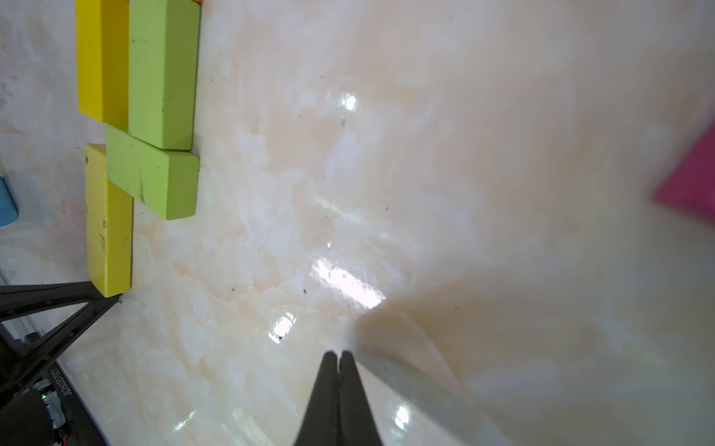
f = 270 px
the surface at [78, 124] observed depth ... 182mm
the surface at [506, 371] z-depth ... 80mm
the surface at [232, 22] ↔ the surface at [563, 404] distance ... 164mm
the surface at [452, 17] or the surface at [141, 265] in front ... the surface at [452, 17]
more distant of the surface at [563, 404] / the surface at [232, 22] ... the surface at [232, 22]
spatial distance the surface at [452, 17] to the surface at [366, 255] ... 70mm
lens-to-surface at [366, 255] distance ... 95mm
